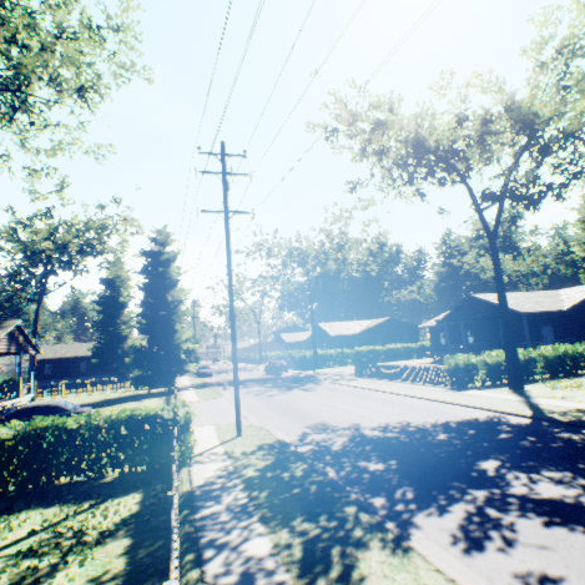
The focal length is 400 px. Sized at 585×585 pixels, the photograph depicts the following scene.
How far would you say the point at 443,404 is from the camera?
1898cm

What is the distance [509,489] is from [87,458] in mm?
10415

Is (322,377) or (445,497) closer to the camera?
(445,497)

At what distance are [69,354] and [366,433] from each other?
206 feet

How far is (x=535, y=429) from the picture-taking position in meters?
13.0

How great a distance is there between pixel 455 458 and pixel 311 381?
26150 mm

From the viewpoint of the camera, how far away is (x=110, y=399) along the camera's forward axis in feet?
113

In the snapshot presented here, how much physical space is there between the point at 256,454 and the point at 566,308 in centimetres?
3171

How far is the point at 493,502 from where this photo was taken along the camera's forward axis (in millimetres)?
7818

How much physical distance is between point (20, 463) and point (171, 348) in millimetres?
27450

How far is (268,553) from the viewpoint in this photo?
20.9ft

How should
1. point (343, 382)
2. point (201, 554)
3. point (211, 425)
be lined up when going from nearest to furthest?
point (201, 554), point (211, 425), point (343, 382)

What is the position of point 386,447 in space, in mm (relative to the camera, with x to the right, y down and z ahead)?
(2870, 4743, 12342)

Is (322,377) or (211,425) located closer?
(211,425)

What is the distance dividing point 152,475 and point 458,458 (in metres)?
8.39

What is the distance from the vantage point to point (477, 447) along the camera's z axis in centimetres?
1156

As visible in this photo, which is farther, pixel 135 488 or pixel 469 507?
pixel 135 488

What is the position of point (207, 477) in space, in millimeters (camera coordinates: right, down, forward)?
(-2206, 4814, 10509)

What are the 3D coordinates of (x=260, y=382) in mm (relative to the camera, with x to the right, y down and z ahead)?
(-3205, 8935, 39836)

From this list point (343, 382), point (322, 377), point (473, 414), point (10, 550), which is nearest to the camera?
point (10, 550)

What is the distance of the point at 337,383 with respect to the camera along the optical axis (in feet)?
105

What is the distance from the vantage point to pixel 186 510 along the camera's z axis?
835cm

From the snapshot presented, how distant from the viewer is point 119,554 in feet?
22.8
